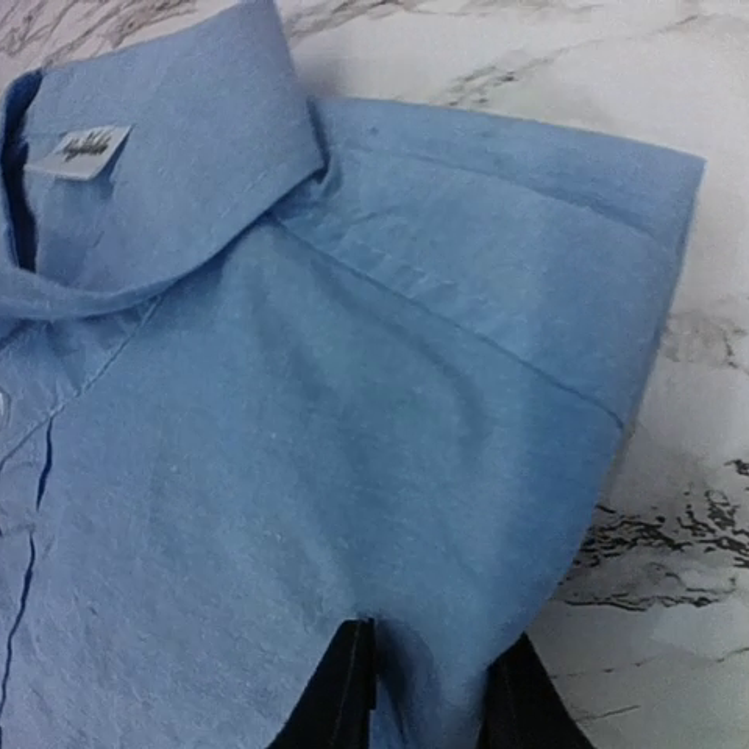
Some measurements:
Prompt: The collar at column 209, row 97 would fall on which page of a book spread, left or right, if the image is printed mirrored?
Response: right

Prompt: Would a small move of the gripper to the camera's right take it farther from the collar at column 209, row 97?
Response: yes

